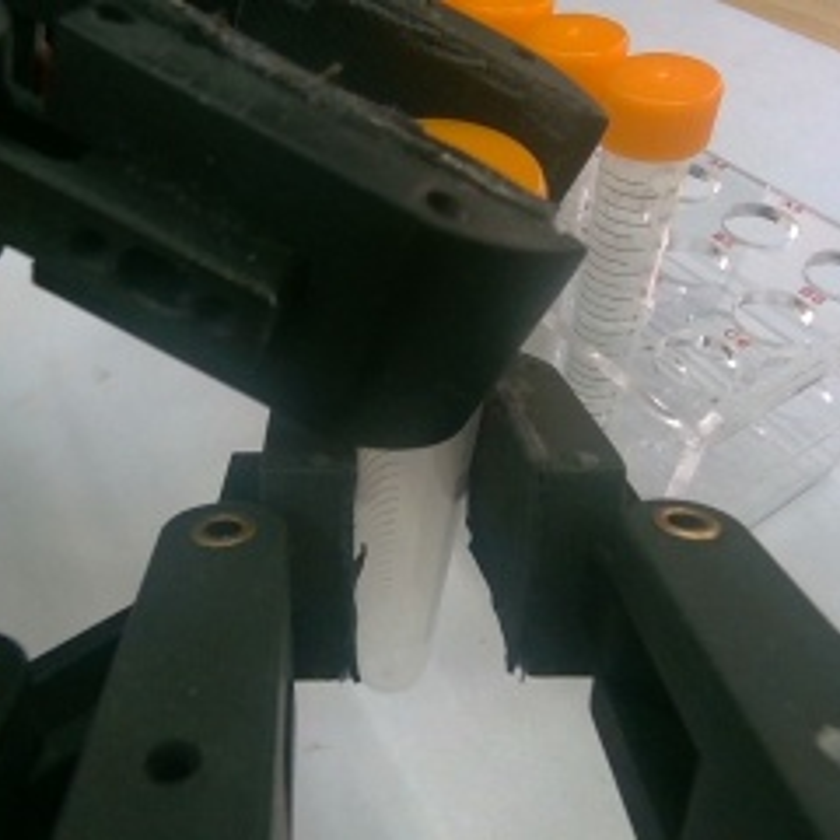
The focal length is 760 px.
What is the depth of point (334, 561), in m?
0.08
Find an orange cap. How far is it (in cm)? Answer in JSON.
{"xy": [663, 89], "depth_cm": 12.9}
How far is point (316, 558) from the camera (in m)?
0.08
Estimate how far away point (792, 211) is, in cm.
18.7
